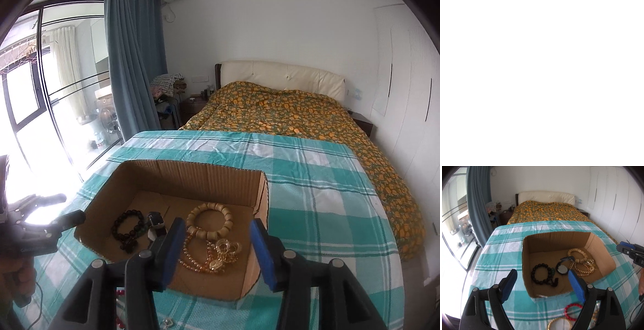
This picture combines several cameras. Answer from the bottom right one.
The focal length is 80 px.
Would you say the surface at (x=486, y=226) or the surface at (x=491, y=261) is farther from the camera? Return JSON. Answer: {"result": "surface at (x=486, y=226)"}
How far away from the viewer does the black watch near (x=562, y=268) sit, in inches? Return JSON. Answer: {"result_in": 10.1}
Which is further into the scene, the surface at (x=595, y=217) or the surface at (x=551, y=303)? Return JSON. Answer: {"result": "surface at (x=595, y=217)"}
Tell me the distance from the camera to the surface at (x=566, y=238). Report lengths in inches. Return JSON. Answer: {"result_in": 11.6}
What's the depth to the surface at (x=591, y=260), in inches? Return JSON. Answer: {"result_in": 10.7}
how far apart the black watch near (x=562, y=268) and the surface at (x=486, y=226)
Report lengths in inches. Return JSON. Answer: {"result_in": 68.8}
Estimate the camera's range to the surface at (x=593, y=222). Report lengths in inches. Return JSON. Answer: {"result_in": 52.6}
